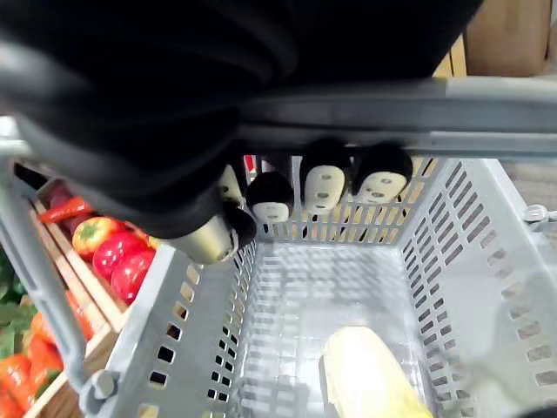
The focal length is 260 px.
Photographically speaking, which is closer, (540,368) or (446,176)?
(540,368)

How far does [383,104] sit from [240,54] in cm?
3.8

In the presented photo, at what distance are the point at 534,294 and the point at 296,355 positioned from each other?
234 mm

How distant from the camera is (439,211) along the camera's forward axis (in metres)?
0.27

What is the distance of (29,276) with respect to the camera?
0.313ft

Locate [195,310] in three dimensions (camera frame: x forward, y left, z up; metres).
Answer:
(0.206, 0.060, -0.071)

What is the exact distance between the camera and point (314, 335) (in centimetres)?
32.6

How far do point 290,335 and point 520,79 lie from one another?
1.054 feet

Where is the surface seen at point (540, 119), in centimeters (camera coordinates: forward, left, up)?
(6.8, -7.2, 2.7)

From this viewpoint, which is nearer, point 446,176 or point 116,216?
point 116,216

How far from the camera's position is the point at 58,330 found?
0.352 feet

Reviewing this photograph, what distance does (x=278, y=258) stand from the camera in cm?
38.8

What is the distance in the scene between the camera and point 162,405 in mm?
166

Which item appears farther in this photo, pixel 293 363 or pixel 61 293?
pixel 293 363

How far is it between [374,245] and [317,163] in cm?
33.6

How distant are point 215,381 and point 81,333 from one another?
165mm

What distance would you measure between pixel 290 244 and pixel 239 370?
0.18 metres

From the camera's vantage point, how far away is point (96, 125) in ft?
0.15

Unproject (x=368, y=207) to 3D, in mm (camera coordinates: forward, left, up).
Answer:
(332, -122, 15)

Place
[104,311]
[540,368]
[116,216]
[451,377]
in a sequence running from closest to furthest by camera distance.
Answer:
1. [116,216]
2. [540,368]
3. [451,377]
4. [104,311]

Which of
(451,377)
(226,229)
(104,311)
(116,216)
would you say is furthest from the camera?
(104,311)

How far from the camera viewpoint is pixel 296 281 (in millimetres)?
367

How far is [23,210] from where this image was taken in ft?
0.30
